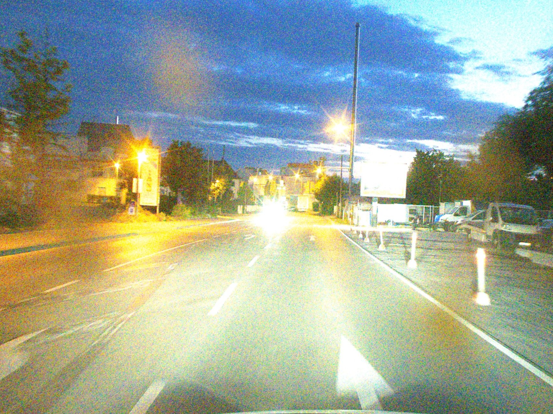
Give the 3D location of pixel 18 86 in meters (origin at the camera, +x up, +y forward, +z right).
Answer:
(4.31, 21.28, -9.66)

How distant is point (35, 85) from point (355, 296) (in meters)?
16.8

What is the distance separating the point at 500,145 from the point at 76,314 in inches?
726

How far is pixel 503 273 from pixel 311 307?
7.44 meters

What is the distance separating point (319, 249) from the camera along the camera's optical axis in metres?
19.5

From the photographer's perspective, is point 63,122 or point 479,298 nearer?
point 479,298

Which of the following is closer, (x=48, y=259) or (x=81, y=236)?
(x=48, y=259)

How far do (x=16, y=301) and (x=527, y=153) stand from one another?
19151 mm

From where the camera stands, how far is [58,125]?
2405 centimetres

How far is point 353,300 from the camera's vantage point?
902cm

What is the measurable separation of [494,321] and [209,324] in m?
3.93

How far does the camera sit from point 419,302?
880cm

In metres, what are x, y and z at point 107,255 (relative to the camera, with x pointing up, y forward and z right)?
(-1.32, 16.03, -4.78)

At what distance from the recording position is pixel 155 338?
643 cm

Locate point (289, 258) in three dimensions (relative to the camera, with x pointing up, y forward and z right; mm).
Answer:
(-1420, 16123, 378)

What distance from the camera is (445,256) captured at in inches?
718

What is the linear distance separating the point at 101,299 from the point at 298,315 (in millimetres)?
3223

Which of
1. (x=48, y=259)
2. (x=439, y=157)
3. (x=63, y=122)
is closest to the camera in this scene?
(x=48, y=259)

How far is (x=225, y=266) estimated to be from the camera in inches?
540

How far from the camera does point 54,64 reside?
21834mm

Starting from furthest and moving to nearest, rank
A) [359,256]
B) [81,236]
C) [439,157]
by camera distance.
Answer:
[439,157] → [81,236] → [359,256]

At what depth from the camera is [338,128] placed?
62.7 m

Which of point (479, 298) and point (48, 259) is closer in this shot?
point (479, 298)
